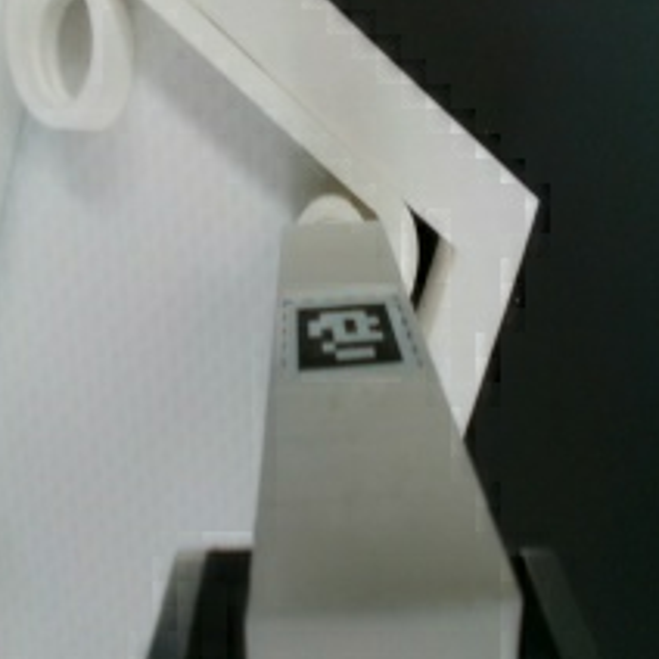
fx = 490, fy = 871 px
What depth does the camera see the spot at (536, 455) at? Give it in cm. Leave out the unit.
19.9
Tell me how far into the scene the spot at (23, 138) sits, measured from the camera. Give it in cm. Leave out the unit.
19.0
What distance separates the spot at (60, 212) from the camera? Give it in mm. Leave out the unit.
193
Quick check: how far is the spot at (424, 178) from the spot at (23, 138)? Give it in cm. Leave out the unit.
15.3
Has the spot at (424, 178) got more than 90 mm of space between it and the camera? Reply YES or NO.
YES
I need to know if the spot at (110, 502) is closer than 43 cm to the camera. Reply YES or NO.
YES
